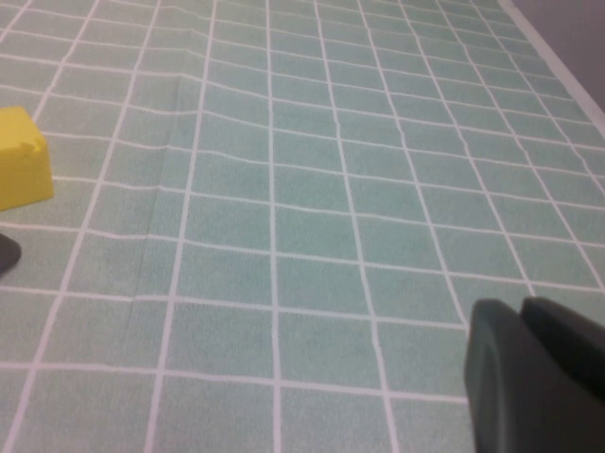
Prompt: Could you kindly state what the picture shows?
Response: The picture shows a close view of a light green surface with a pale grid pattern, with a yellow block and dark objects partly visible at its edges.

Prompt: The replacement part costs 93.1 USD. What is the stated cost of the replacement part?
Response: The replacement part costs 93.1 USD.

Prompt: The spot at x=124, y=183 — depth? Report lengths in centimetres.
Response: 34.1 centimeters

Prompt: Along the viewing direction, how far away is the yellow cube located at x=19, y=170? Report lengths in centimetres.
Response: 29.6 centimeters

Prompt: Estimate the camera's range to the spot at x=247, y=29. Report lengths in centimetres.
Response: 53.3 centimeters

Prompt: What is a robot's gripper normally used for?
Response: Grasping and holding objects.

Prompt: Where along the depth axis is the spot at x=199, y=185, counting from the camera? Report lengths in centimetres.
Response: 35.4 centimeters

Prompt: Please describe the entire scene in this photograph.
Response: The photograph shows a pale green surface covered with a grid of light lines. A yellow block is partly visible at the left edge, with a dark object just below it. A dark, blurry shape occupies the lower right corner, and a greyish area lies beyond the edge of the surface at the upper right.

